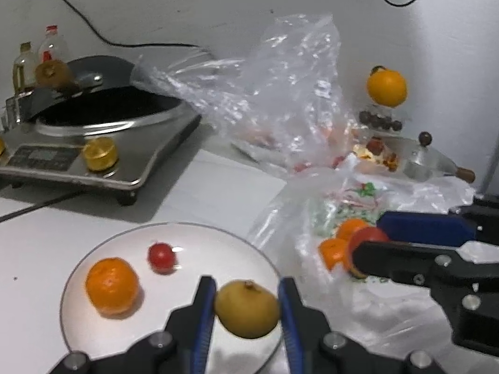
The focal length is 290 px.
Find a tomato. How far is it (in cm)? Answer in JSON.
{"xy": [162, 257], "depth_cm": 24.1}
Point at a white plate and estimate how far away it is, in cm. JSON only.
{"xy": [206, 251], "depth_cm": 26.9}
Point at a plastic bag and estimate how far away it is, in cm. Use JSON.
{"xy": [276, 101], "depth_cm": 40.3}
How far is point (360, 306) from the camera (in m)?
0.246
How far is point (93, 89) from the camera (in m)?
0.405
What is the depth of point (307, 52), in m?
0.382
